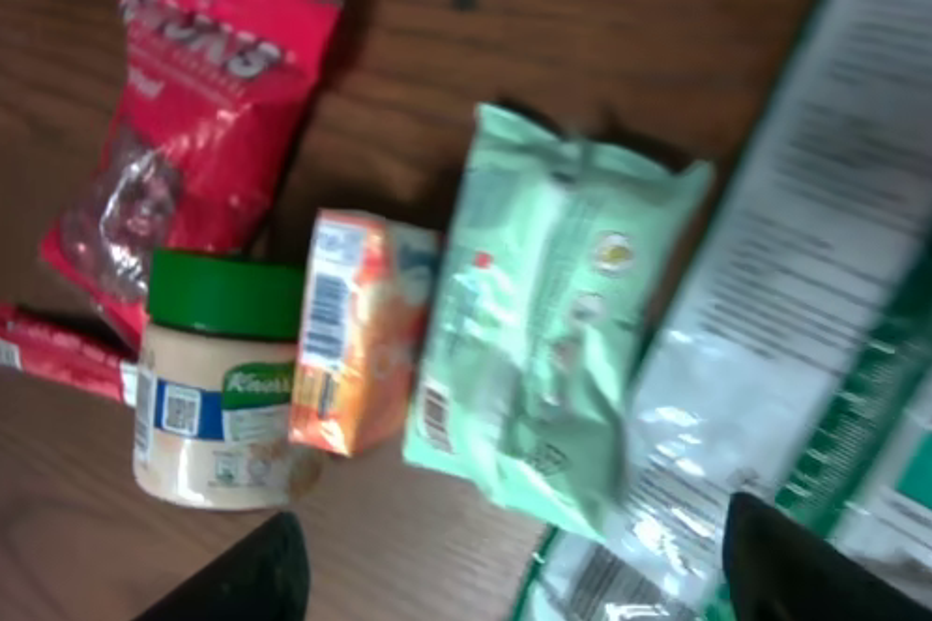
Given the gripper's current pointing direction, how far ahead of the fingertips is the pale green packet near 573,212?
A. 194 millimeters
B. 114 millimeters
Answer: B. 114 millimeters
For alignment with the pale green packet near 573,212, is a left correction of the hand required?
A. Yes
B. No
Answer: B. No
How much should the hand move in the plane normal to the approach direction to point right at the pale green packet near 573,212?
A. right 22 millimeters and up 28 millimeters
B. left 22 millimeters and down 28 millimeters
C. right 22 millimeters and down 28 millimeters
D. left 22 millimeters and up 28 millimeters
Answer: A. right 22 millimeters and up 28 millimeters
